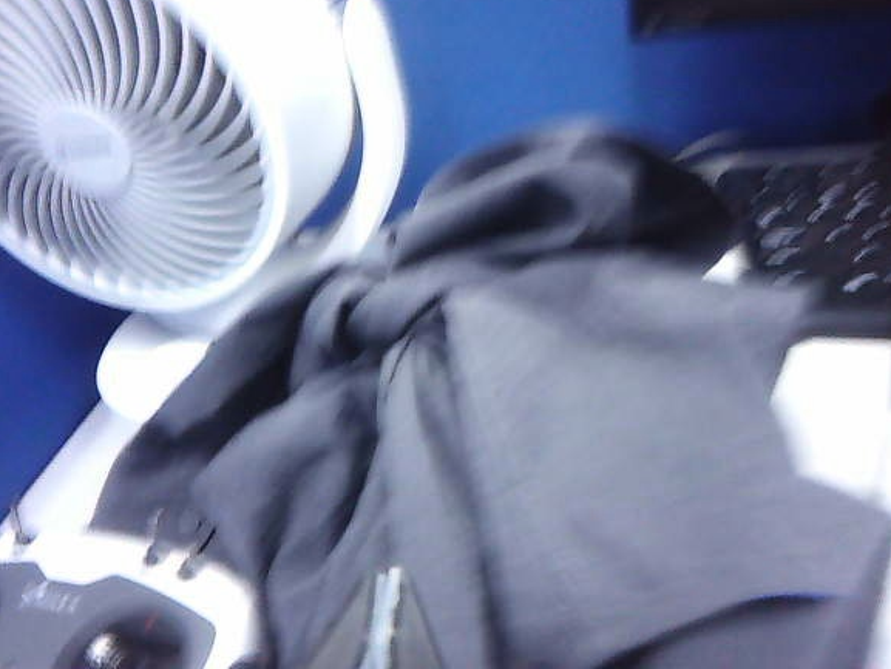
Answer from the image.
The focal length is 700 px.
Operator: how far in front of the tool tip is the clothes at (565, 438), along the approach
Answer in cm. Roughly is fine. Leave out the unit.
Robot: 10
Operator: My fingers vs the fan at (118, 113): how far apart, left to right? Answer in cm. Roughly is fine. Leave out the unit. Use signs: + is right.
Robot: -16
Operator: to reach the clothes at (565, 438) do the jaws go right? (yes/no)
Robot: yes
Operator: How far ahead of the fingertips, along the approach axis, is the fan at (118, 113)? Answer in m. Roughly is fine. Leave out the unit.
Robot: 0.29
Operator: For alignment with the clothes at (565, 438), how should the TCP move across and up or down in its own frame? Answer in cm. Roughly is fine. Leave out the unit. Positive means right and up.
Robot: 4, -6
